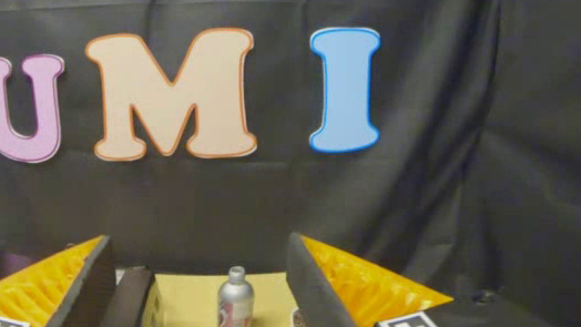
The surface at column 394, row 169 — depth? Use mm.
846mm
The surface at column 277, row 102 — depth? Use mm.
759mm
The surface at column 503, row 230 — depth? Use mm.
841mm
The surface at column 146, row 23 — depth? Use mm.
667mm
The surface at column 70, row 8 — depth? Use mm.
634mm
